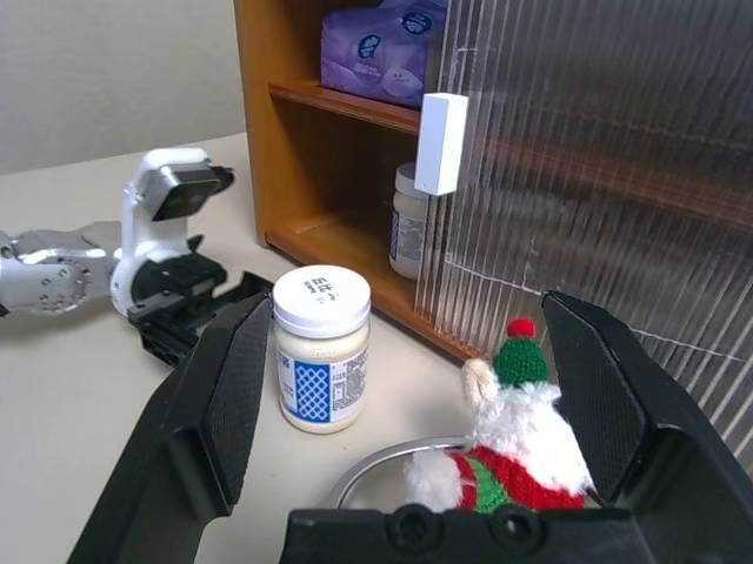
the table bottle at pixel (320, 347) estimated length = 9.9 centimetres.
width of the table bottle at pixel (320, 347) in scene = 5.1 centimetres.
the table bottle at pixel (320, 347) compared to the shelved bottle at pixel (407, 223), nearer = The table bottle.
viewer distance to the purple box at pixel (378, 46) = 33.4 centimetres.
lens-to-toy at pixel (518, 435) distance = 18.6 centimetres.
